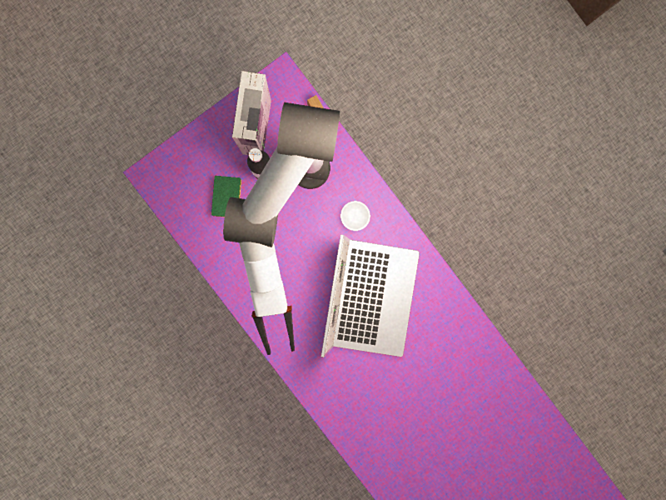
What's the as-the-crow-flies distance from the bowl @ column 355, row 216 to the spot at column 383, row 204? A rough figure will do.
Roughly 0.1 m in a straight line.
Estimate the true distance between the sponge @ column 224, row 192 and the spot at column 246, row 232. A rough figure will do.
The distance is about 0.5 m.
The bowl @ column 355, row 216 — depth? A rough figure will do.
Maybe 1.5 m.
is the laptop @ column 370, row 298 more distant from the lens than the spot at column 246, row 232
yes
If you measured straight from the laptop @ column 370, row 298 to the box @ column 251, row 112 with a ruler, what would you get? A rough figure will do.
I'd say 0.6 m.
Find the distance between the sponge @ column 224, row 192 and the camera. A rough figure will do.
The depth is 1.5 m.
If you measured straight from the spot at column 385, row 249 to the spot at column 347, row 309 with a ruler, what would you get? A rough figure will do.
Around 0.2 m, point to point.
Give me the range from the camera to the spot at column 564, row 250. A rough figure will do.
The depth is 2.4 m.
